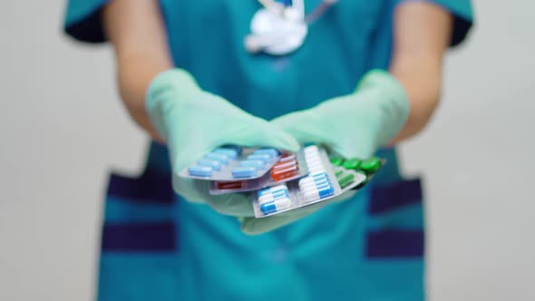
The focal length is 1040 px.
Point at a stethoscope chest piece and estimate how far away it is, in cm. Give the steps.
Location: (276, 32)
Endpoints: (246, 37), (306, 27)
Apparent size = sqrt((306 - 246)**2 + (37 - 27)**2) = 61 px
Real size ~ 6.1 cm
Depth = focal length * real size / apparent size = 1040 * 6.1 / 61 = 104.0 cm
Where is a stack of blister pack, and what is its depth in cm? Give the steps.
Location: (281, 176)
Endpoints: (179, 174), (372, 176)
Apparent size = sqrt((372 - 179)**2 + (176 - 174)**2) = 193 px
Real size ~ 16.1 cm
Depth = focal length * real size / apparent size = 1040 * 16.1 / 193 = 86.8 cm
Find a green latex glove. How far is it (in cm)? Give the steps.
Location: (343, 131)
Endpoints: (245, 231), (395, 79)
Apparent size = sqrt((395 - 245)**2 + (231 - 79)**2) = 214 px
Real size ~ 20.3 cm
Depth = focal length * real size / apparent size = 1040 * 20.3 / 214 = 98.7 cm
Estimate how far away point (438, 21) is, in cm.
107.1
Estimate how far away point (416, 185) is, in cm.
113.6
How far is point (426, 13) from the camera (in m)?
1.061
